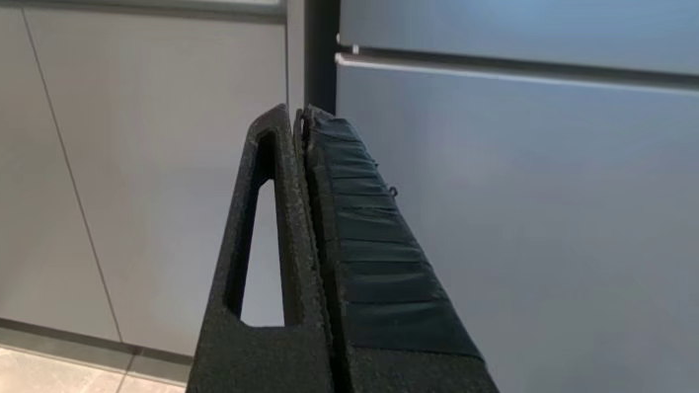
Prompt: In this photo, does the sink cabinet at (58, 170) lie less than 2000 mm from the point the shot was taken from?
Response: Yes

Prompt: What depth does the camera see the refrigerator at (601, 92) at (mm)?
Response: 587 mm

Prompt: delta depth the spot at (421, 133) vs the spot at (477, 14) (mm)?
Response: 85 mm

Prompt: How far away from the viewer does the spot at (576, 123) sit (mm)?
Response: 610 mm

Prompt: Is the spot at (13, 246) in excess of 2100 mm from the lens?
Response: No

